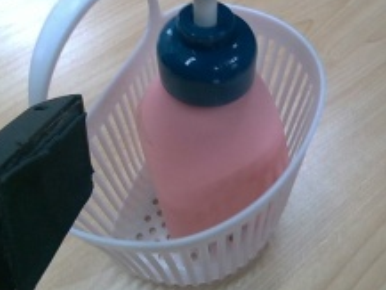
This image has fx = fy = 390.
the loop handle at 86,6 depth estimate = 14.2 cm.
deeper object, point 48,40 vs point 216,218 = Point 216,218.
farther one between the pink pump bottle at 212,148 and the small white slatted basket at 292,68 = The small white slatted basket.
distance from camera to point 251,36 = 13.9 cm.
